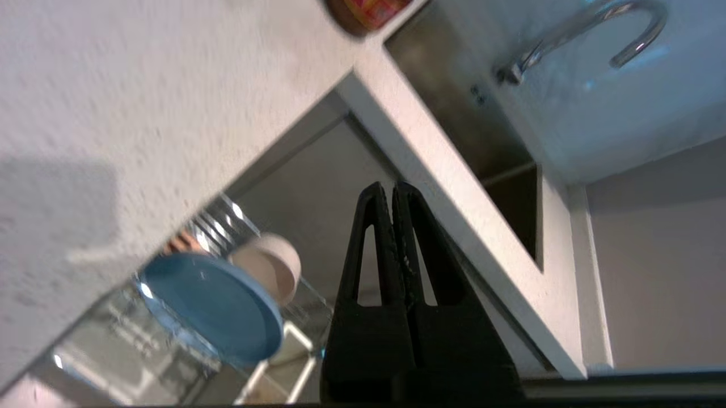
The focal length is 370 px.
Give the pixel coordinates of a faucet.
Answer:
[569,35]

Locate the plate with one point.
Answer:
[210,306]

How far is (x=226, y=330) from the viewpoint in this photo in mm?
500

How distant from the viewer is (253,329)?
1.638ft

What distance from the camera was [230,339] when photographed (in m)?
0.504

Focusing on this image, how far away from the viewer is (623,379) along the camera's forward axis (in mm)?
579

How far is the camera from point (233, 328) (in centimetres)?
50.0
